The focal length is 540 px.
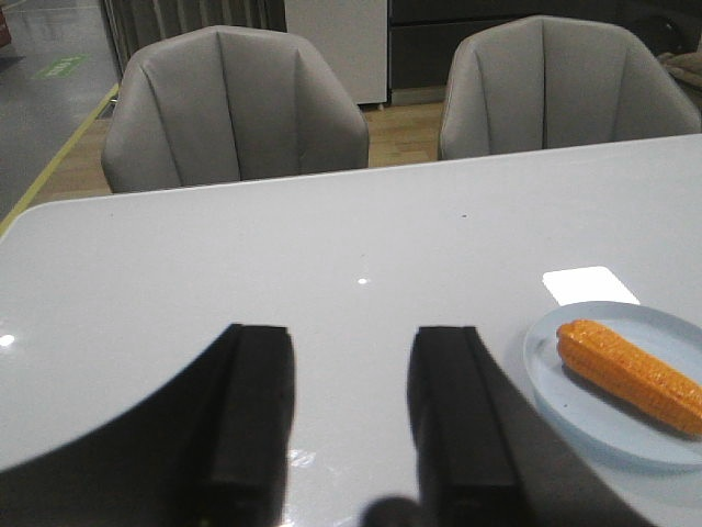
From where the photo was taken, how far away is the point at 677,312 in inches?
21.51

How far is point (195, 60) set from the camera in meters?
1.041

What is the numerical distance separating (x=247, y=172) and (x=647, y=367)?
2.837 feet

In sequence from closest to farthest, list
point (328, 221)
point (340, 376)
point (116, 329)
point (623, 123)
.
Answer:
point (340, 376)
point (116, 329)
point (328, 221)
point (623, 123)

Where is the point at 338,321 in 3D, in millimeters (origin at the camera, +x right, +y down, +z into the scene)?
(-14, 85, 556)

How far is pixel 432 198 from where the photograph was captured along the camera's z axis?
770 millimetres

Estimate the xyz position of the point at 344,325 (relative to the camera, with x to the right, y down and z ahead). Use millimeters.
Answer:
(-7, 88, 549)

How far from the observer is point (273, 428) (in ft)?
0.263

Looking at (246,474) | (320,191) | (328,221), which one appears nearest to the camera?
(246,474)

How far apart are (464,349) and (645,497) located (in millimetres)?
368

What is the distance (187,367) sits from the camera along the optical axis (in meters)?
0.097

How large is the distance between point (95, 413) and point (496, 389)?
465mm

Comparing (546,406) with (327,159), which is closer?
(546,406)

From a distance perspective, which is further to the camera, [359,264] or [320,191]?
[320,191]

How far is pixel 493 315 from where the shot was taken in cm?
55.3

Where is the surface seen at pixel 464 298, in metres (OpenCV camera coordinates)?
(0.121, 0.063, 0.578)

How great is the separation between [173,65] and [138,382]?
2.338 feet

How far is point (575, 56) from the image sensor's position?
103.4cm

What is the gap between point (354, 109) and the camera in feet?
3.410

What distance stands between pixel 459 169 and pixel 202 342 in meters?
0.491

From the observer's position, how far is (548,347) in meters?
0.510

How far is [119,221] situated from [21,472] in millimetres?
744

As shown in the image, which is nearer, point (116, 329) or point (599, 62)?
point (116, 329)
